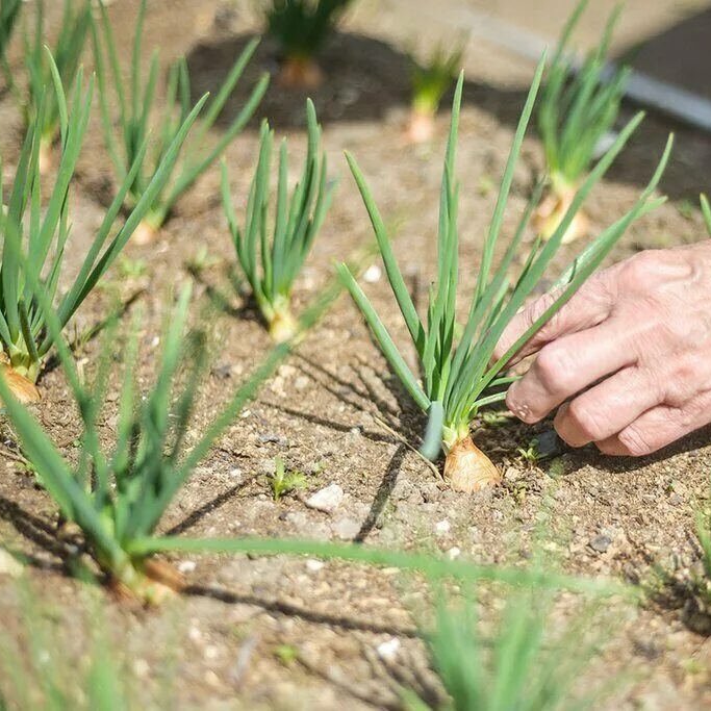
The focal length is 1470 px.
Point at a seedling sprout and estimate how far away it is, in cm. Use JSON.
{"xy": [491, 303], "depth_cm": 54.5}
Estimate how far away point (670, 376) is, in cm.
55.0
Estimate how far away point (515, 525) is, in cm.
57.1
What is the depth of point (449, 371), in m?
0.562
